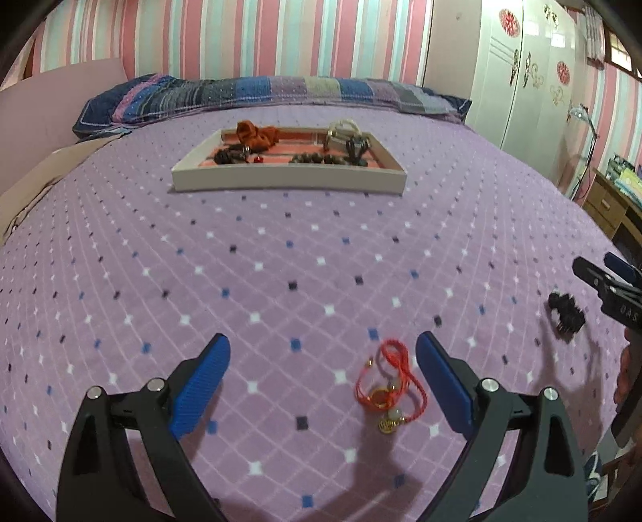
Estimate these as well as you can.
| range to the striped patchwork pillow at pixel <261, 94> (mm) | 895 |
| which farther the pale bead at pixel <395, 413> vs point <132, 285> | point <132, 285> |
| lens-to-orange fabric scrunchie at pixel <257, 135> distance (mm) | 417 |
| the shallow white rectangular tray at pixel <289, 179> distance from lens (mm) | 306 |
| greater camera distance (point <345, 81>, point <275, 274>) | point <345, 81> |
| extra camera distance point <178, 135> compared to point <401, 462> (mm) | 471 |
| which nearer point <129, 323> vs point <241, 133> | point <129, 323> |
